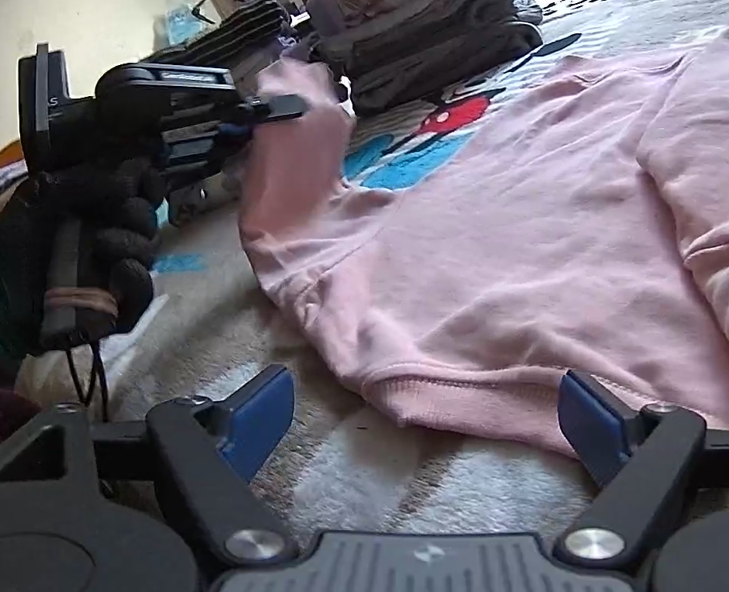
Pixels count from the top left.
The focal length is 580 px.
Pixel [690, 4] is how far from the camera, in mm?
~458 mm

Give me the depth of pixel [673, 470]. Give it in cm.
~7.2 cm

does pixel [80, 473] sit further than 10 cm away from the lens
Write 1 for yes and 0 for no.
0

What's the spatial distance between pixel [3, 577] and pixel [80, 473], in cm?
~2.3 cm

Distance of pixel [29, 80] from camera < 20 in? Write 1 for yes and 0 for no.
1

